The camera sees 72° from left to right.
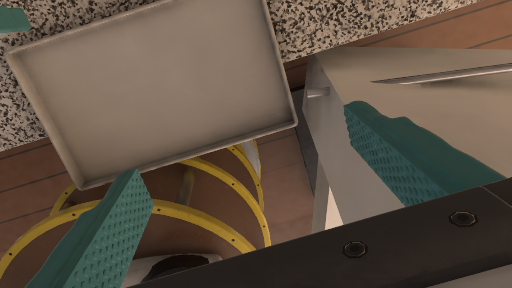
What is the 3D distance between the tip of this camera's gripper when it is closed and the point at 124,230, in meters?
0.069

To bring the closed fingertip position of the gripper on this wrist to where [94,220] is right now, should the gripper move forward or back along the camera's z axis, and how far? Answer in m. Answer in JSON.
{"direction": "back", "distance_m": 0.047}

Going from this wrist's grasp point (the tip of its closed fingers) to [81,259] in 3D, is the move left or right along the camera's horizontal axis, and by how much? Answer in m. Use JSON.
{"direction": "left", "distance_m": 0.052}

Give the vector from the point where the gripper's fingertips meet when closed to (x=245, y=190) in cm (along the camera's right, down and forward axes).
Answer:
(-2.0, 10.9, 68.6)

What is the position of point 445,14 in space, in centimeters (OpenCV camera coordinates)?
(75.4, -51.5, 139.6)

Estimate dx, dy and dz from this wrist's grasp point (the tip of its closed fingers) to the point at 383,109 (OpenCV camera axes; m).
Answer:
(0.198, -0.059, 0.344)

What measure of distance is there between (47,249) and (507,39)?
174.4 cm

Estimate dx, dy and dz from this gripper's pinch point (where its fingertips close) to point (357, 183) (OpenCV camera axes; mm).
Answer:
(145, 47, 296)

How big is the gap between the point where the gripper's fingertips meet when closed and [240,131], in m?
0.505

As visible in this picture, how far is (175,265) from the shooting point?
0.593 metres

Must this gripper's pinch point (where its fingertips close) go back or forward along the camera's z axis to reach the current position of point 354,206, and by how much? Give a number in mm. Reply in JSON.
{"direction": "forward", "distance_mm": 308}

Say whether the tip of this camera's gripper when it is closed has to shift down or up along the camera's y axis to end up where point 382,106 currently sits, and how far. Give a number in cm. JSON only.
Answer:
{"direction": "up", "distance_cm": 6.4}

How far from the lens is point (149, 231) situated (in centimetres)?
62.9

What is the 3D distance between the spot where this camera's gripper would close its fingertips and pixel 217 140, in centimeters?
51.3

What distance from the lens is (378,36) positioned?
1.411m

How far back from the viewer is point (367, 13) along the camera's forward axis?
0.631 meters

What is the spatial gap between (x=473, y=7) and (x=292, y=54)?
115.3 centimetres

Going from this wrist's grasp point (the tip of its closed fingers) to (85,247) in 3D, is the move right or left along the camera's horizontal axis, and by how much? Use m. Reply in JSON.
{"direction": "left", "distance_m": 0.053}

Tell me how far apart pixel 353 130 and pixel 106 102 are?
585mm

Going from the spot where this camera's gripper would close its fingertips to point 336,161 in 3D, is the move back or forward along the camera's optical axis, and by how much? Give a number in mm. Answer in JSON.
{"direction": "forward", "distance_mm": 394}
